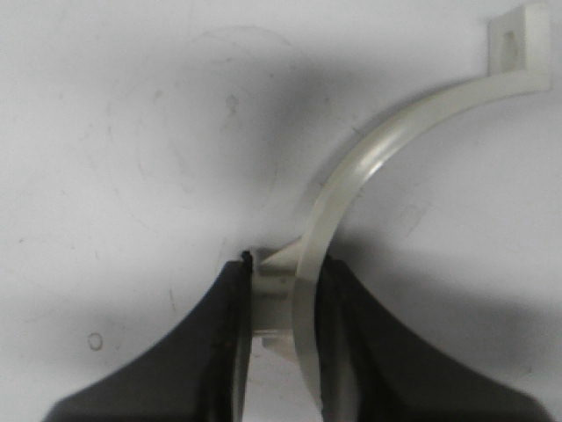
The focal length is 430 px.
the spot at pixel (82, 331) depth estimate ... 131 millimeters
the spot at pixel (169, 204) depth value ... 125 millimeters
the spot at pixel (266, 173) depth ... 123 millimeters
depth reading for the spot at pixel (272, 57) ... 119 millimeters
the spot at pixel (104, 372) observed depth ... 133 millimeters
the spot at pixel (474, 338) distance from the spot at pixel (266, 173) ... 78 millimeters
depth at the spot at pixel (474, 338) ... 127 millimeters
3D dist the spot at pixel (272, 57) to the spot at pixel (442, 61) ... 46 millimeters
